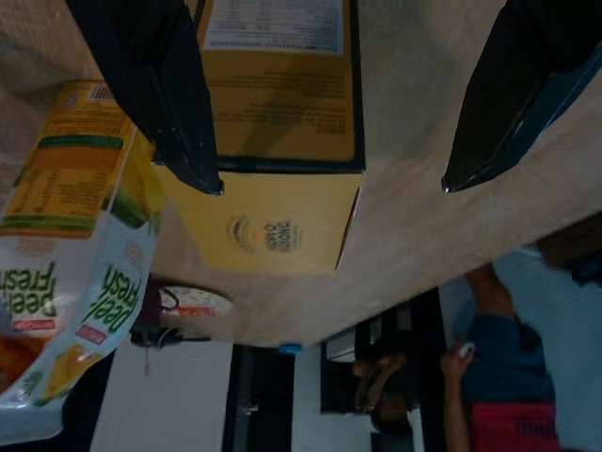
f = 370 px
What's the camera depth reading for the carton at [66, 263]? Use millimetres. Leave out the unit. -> 197
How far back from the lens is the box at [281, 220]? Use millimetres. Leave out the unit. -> 179
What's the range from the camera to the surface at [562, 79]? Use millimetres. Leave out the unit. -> 67
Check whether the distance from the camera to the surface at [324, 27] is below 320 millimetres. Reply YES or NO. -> YES.
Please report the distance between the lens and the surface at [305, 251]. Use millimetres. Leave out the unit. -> 209
